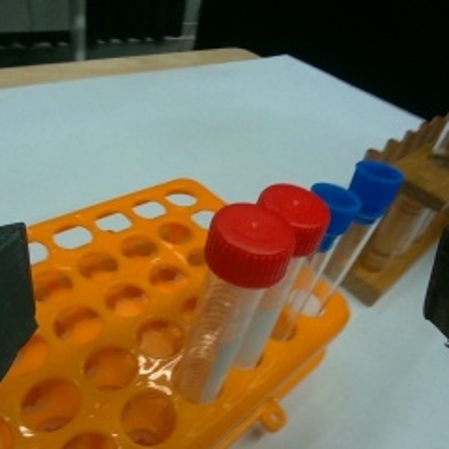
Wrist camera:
[request] Measure the straight-line distance from the red cap located at 249,244 to the orange rack located at 85,395.
[reply] 3.3 inches
[request] Width across the red cap located at 249,244, please.
[reply] 0.8 inches
[request] Depth estimate for the orange rack, please.
[reply] 5.3 inches
[request] What is the distance between the camera and the red cap located at 249,244?
[reply] 3.6 inches
